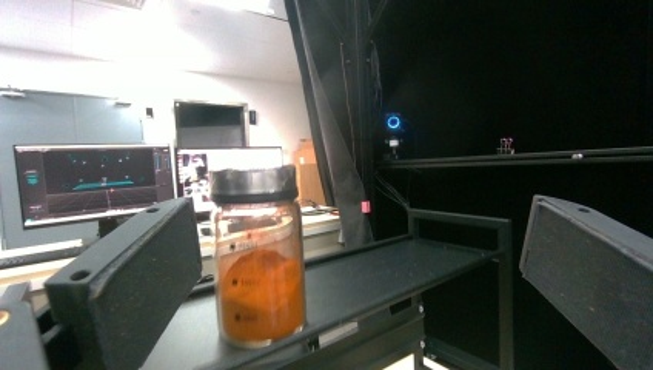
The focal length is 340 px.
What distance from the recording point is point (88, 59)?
11.809 ft

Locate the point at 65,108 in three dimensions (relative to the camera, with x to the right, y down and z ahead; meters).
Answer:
(-2.696, -0.795, 3.428)

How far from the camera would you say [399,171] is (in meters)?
1.569

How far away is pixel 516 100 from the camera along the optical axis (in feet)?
3.630

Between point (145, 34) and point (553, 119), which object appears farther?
point (145, 34)

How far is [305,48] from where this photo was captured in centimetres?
150.3

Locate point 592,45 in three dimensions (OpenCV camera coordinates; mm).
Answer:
(741, -391, 927)

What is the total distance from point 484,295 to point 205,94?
400.8cm

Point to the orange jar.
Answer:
(257, 267)

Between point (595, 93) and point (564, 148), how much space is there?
6.61 inches

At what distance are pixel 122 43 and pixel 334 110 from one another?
10.693ft

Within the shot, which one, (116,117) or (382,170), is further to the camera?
(116,117)

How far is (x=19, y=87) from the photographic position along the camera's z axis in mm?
3260

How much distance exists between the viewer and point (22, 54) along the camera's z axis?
329.6 cm

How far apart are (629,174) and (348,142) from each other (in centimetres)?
100.3

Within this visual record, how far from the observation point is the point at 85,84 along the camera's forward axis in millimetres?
3555

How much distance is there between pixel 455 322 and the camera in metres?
1.390

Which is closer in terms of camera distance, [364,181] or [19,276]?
[19,276]
